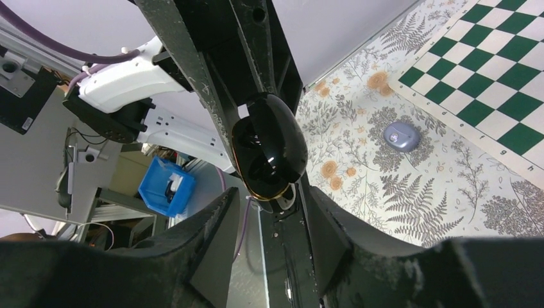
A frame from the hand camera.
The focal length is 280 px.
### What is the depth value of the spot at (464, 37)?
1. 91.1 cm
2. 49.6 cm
2

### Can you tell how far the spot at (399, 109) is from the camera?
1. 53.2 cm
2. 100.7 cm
1

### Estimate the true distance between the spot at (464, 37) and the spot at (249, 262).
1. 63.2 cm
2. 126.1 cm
1

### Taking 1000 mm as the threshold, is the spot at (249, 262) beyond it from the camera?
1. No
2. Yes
1

